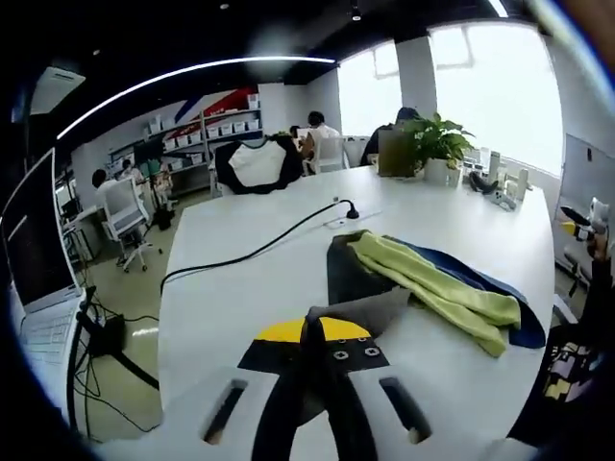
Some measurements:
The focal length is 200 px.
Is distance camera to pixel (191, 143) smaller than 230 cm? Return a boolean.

False

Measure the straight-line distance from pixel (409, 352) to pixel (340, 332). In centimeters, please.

Approx. 19.3 cm.

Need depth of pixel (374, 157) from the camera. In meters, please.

Approx. 1.346 m.

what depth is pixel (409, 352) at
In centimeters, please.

Approx. 20.6 cm.

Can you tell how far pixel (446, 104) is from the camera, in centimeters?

Approx. 185.2 cm.

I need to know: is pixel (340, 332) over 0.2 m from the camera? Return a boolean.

False

